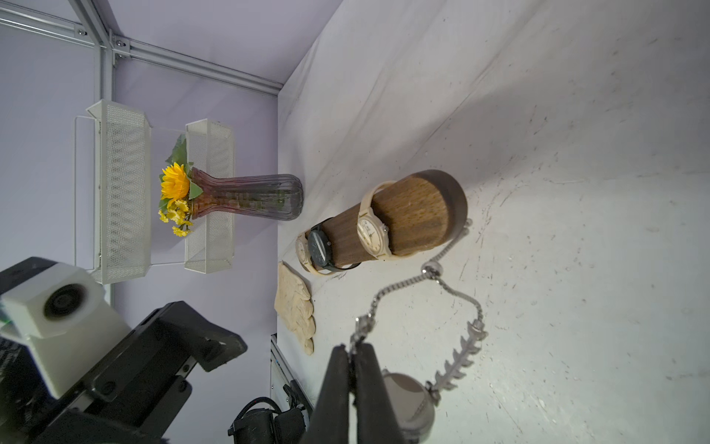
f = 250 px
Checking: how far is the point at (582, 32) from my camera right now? 15.9 centimetres.
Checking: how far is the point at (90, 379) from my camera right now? 17.3 centimetres.
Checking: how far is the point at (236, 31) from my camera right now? 54.7 centimetres.
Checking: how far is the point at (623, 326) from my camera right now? 14.4 centimetres.
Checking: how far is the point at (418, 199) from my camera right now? 16.6 centimetres.
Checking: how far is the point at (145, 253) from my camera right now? 56.6 centimetres.
